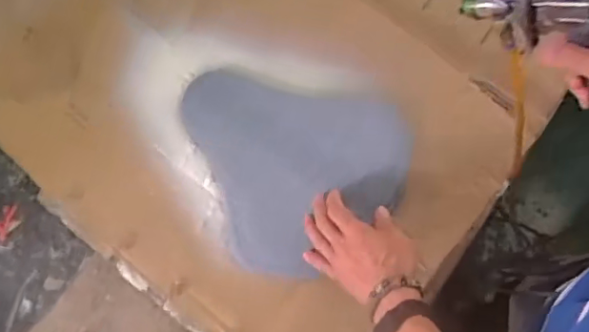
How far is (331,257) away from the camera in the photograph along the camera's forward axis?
2.141 feet

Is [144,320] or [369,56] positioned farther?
[369,56]

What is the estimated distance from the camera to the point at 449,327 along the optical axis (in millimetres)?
1356

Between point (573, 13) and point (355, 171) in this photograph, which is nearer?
point (573, 13)

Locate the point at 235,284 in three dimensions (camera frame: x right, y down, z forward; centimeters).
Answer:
(-7.6, 15.3, 72.9)

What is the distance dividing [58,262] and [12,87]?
0.901 feet

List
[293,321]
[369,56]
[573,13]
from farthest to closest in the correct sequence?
[369,56] → [293,321] → [573,13]

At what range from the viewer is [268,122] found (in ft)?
2.422

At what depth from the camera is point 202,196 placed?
2.481 feet

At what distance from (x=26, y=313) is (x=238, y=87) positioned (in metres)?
0.404

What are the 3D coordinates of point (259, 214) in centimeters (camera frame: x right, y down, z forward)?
(-4.5, 6.3, 73.3)

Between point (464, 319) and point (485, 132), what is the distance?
73.9 cm

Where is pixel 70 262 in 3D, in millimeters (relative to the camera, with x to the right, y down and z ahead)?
(-296, 128, 747)

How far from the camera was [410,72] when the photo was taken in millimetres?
788

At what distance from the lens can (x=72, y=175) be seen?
2.520 feet

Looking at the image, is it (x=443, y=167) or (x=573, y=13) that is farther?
(x=443, y=167)

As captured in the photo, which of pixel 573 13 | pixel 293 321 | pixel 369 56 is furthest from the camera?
pixel 369 56

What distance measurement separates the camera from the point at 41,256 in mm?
750

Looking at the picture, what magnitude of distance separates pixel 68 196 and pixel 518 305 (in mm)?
577

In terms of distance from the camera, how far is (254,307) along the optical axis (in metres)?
0.722

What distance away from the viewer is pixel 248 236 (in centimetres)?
73.4

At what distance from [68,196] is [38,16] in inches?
11.09

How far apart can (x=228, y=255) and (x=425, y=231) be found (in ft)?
0.853
